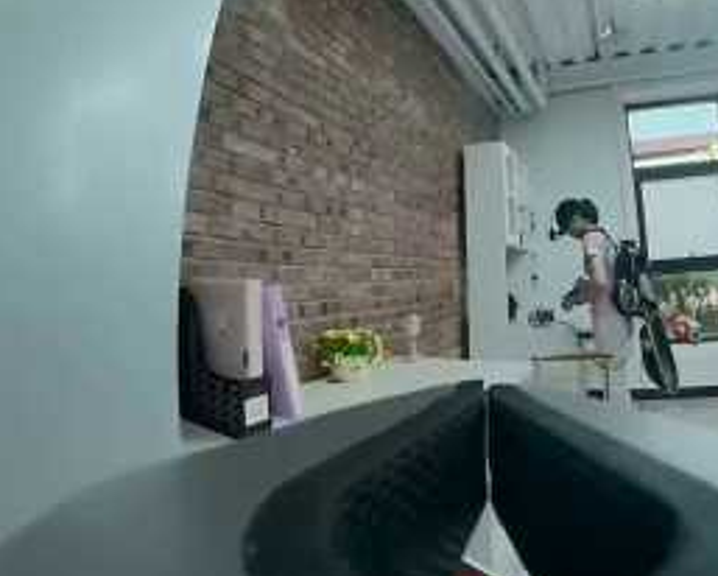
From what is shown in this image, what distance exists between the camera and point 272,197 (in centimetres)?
139.1

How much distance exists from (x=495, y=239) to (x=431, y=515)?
267.0cm

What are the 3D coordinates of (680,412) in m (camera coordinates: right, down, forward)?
(2.376, 1.131, 2.738)

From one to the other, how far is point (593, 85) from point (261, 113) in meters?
3.370

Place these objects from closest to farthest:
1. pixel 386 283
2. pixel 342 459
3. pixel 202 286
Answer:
pixel 342 459 → pixel 202 286 → pixel 386 283

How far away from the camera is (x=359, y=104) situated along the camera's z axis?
1768 mm

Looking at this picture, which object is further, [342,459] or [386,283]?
[386,283]

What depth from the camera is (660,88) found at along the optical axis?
292.9 centimetres

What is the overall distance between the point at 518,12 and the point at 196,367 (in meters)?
3.093

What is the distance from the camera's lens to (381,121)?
6.308 ft

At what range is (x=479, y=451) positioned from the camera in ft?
0.368

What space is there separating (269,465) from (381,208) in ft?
6.247

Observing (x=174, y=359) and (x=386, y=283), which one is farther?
(x=386, y=283)

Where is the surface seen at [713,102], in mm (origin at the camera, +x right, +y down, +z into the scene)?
(3296, -1606, 2759)

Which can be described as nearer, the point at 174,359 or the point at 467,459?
the point at 467,459

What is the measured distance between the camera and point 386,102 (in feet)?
6.419

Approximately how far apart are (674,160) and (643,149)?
0.319 meters

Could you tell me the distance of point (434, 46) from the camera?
243.3 centimetres

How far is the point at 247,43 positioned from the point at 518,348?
2.242m

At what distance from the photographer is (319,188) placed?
1590 mm

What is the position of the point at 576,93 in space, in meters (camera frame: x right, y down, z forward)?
(2.025, -1.794, 3.311)

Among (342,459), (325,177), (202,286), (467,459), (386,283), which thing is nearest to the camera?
(342,459)

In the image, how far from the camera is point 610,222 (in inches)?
127.16
